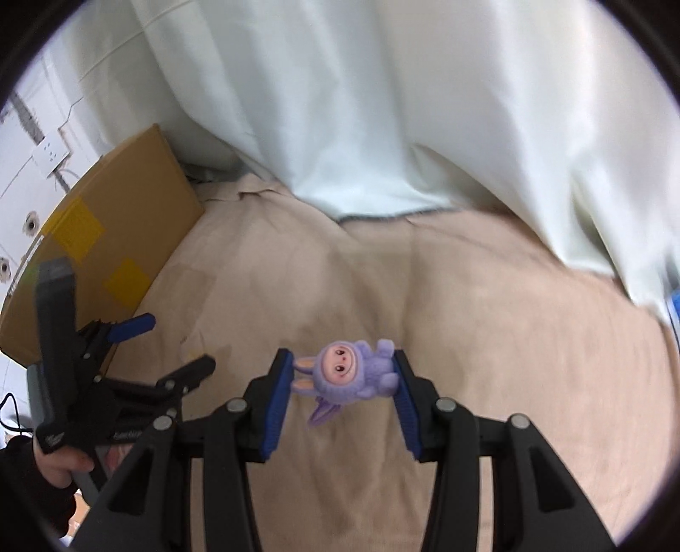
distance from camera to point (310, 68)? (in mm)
189 mm

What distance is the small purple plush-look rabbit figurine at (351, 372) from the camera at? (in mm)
110 mm

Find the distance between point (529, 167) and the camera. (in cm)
14.5 cm

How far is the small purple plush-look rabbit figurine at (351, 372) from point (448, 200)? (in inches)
9.8 in

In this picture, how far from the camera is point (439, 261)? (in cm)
23.5 cm

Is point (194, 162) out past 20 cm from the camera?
yes

